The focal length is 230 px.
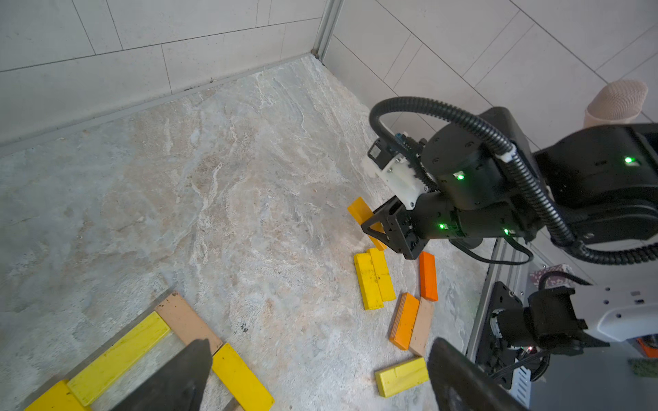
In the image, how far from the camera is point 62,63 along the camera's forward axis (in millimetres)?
307

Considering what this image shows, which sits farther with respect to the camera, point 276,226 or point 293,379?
point 276,226

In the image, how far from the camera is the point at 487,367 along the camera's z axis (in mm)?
411

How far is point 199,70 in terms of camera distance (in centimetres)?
46.2

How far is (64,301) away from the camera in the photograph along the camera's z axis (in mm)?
258

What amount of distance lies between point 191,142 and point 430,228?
0.402 m

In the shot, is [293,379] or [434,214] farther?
[293,379]

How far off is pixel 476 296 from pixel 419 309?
0.179 m

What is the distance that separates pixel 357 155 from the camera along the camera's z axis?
54.6 cm

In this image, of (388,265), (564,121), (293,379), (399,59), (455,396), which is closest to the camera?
(455,396)

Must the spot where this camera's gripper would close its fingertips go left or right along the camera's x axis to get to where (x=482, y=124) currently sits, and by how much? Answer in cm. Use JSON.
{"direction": "right", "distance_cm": 10.6}

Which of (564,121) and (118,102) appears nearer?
(118,102)

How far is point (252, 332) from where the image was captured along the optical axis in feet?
1.019

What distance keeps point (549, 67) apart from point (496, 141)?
0.522 metres

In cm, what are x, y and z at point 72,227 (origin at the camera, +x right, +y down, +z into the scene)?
(-31.1, 1.5, 29.0)

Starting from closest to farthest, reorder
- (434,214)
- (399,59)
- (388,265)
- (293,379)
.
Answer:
(434,214), (293,379), (388,265), (399,59)

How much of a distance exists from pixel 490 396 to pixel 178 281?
34.0cm

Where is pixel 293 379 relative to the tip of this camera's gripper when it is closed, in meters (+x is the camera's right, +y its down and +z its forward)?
(-0.034, 0.153, 0.208)

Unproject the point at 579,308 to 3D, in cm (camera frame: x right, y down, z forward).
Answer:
(39.8, 13.3, 35.0)

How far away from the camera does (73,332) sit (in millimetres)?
250

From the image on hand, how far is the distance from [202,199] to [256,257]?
0.405 ft

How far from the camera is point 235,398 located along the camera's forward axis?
0.898 ft

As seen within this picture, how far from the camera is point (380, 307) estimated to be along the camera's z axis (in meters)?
0.382

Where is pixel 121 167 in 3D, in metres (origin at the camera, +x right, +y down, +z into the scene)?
(-0.294, -0.066, 0.342)

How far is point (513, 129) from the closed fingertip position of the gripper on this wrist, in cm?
19.6

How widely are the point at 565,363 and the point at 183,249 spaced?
788mm

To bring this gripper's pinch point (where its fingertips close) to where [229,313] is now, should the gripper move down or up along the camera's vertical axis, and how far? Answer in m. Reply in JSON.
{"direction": "down", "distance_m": 0.075}
